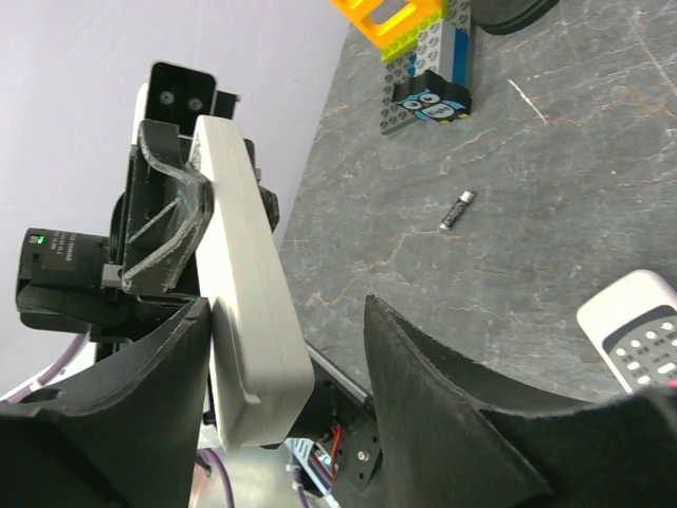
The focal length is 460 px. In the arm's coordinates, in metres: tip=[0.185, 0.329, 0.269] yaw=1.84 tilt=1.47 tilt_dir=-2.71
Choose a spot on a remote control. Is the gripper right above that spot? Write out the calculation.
Remote control: pixel (660, 349)
Where the gripper would land: (288, 307)
Error right in the picture ≈ 0.014 m
Error up in the picture ≈ 0.019 m (as if seen from straight overhead; perspective puts the point's pixel below the landing spot)
Picture right, in the arm's axes = (cos(yaw), sin(yaw)) = (cos(1.84), sin(1.84)) = (-0.266, 0.964)
Picture up, in the arm's axes = (-sin(yaw), cos(yaw)) = (-0.964, -0.266)
Move = error right · picture right + error up · picture up = 0.014 · (-0.266, 0.964) + 0.019 · (-0.964, -0.266) = (-0.022, 0.008) m
New position = tip + move = (0.185, 0.329) + (-0.022, 0.008) = (0.163, 0.337) m
Distance to move = √((-0.022)² + 0.008²) = 0.023 m
Lined up (within 0.02 m)? 0.023 ≥ 0.02, so no
